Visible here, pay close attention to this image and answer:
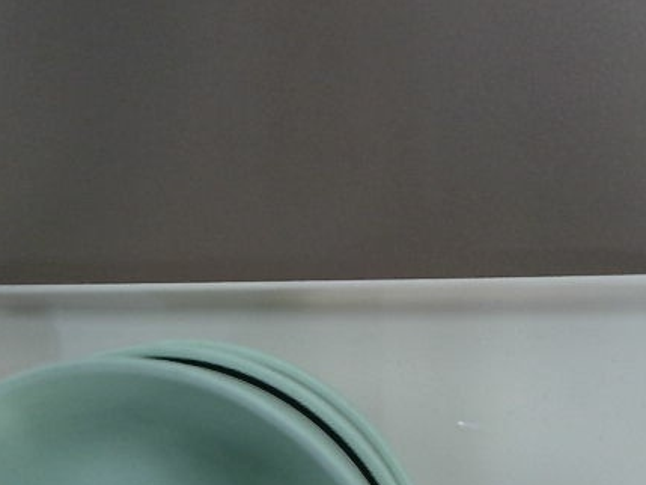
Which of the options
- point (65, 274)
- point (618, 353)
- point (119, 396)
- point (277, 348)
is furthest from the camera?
point (65, 274)

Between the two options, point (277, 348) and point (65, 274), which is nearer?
point (277, 348)

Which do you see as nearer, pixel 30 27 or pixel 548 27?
pixel 548 27

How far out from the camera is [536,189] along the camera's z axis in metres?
0.226

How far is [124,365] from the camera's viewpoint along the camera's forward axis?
0.626 feet

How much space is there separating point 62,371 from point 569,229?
0.521 ft

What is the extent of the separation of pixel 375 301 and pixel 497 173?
0.192 feet

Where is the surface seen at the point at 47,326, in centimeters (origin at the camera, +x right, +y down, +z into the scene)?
(-9.9, 3.0, 25.5)

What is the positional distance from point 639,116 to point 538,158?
0.034m

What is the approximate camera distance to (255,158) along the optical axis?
0.246m

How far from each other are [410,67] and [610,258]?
92mm

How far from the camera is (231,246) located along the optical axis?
24.6 cm

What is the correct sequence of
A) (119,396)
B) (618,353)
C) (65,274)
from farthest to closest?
(65,274)
(618,353)
(119,396)

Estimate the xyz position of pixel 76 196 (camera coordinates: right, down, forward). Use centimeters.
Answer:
(-8.9, -1.6, 25.9)

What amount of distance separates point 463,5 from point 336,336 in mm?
119

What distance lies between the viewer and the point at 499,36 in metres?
0.233

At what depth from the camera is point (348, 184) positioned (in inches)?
9.40

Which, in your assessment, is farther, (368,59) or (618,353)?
(368,59)

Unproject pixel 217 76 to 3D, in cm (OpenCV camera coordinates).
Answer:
(-3.7, -5.8, 25.1)

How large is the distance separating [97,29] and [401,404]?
17.3cm

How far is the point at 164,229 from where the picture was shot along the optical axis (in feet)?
0.824

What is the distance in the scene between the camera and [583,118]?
225 millimetres

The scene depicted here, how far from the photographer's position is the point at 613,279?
0.215 m
